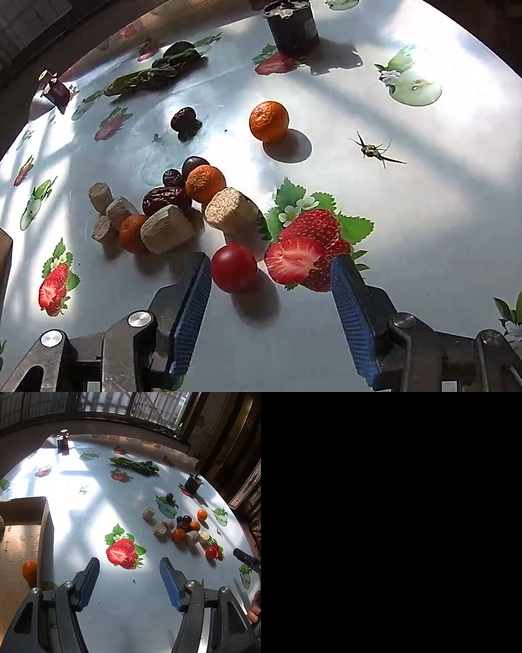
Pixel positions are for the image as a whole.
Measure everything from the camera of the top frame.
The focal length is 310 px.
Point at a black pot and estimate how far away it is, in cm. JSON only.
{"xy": [291, 25], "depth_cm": 33.0}
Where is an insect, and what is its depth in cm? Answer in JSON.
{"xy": [370, 149], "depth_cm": 22.5}
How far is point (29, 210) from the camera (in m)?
0.362
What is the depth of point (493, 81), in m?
0.184
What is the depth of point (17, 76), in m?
1.168
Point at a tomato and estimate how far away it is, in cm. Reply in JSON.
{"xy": [233, 267], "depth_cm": 17.5}
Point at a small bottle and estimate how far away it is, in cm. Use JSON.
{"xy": [55, 91], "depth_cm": 60.3}
